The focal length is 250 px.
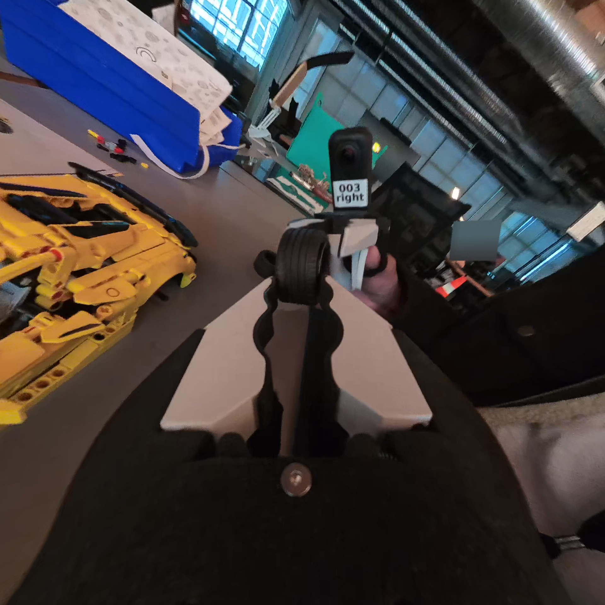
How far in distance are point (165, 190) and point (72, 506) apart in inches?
15.57

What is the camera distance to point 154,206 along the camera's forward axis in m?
0.22

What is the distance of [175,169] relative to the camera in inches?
16.50

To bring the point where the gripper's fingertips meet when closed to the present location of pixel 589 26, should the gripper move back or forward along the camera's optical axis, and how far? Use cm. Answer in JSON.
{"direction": "forward", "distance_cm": 254.1}

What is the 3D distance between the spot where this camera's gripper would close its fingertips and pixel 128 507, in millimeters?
123

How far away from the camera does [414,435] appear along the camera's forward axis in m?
0.06

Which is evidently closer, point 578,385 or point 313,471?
point 313,471

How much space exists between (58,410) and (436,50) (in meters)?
6.11

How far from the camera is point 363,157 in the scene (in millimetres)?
265

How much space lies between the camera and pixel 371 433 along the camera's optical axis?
0.215ft

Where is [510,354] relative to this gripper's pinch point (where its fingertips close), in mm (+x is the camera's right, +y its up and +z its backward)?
(235, -74, -135)

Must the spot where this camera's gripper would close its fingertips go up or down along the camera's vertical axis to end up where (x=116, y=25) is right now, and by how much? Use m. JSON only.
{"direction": "up", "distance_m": 0.430}

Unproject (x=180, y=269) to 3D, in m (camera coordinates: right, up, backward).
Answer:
(-0.097, 0.026, -0.200)

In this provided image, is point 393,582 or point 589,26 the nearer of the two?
point 393,582

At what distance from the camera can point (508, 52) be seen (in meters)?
3.61

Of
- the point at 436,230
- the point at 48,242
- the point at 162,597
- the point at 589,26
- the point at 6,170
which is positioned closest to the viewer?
the point at 162,597

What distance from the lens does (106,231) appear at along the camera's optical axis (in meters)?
0.16

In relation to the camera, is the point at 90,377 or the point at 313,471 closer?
the point at 313,471

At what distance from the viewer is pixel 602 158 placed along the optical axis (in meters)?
3.94

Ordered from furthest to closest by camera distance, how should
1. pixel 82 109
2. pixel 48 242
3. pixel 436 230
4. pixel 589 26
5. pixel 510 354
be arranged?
1. pixel 589 26
2. pixel 436 230
3. pixel 82 109
4. pixel 510 354
5. pixel 48 242

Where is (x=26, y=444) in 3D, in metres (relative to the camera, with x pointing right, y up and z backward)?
(-0.128, -0.066, -0.118)

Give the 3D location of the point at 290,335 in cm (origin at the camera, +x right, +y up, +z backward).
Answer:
(-1.3, -3.7, -28.8)

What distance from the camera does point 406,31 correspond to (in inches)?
162.13

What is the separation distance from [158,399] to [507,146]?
7.06 m

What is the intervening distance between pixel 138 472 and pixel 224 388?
2.5cm

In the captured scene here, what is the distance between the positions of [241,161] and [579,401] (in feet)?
2.64

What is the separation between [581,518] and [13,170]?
1.822 feet
